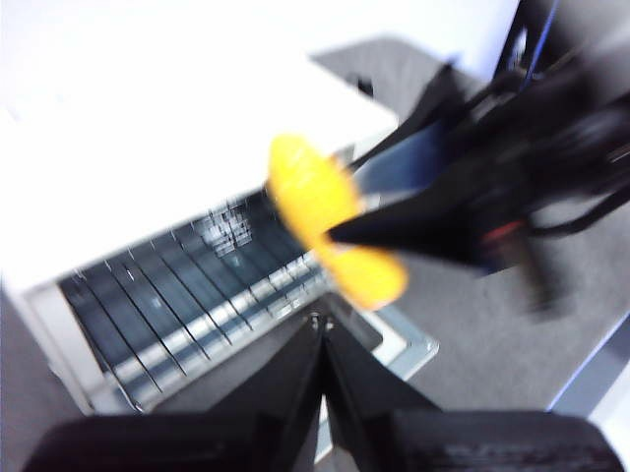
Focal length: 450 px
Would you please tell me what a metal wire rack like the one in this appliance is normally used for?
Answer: It is normally used to support food while it is being heated or cooked.
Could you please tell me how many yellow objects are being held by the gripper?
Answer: The gripper is holding one yellow object.
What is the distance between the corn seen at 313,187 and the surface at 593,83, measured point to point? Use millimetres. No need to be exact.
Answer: Roughly 135 millimetres
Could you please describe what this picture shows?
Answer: A dark robotic gripper is holding a yellow object above a white, box-shaped appliance with an open front and a metal wire rack, which rests on a grey surface.
